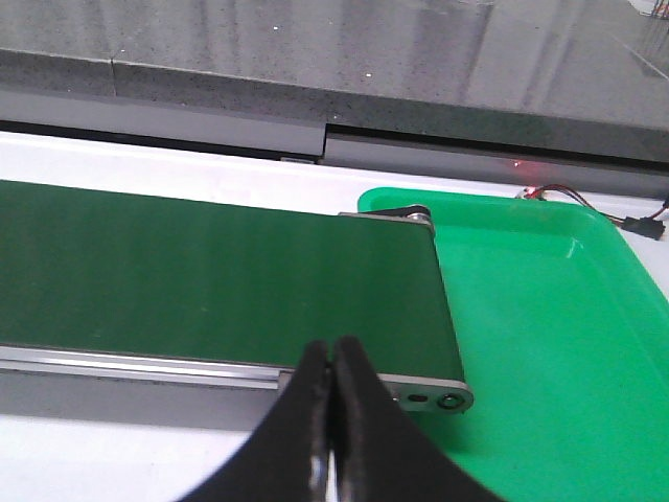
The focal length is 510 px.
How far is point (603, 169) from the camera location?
23.97 inches

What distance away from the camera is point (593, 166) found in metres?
0.607

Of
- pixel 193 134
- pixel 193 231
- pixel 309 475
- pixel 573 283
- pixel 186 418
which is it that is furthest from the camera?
pixel 193 134

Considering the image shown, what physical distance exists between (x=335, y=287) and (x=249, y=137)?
28.8 cm

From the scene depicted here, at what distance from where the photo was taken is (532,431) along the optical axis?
358mm

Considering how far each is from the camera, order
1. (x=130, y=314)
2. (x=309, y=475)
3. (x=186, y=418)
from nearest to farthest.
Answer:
1. (x=309, y=475)
2. (x=130, y=314)
3. (x=186, y=418)

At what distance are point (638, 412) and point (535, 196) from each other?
27.6 cm

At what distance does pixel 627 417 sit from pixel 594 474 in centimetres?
6.2

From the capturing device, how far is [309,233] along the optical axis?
39.0 centimetres

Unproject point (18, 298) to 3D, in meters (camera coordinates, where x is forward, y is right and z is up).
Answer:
(0.309, -0.186, -0.035)

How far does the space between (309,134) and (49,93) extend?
273mm

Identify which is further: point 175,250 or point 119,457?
point 175,250

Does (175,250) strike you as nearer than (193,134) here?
Yes

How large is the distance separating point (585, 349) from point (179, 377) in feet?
1.057

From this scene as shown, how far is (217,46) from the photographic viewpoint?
1.915 feet

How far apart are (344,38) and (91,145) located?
33.4cm

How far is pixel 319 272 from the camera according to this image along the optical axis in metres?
0.359

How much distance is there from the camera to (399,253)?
1.261 ft

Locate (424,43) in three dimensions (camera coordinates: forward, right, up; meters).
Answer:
(0.687, 0.125, 0.259)

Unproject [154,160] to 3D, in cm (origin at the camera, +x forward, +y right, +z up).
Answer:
(56.2, -19.2, 8.5)

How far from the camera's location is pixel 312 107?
546 millimetres

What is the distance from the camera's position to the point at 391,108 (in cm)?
54.6

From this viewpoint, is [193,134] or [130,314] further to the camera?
[193,134]
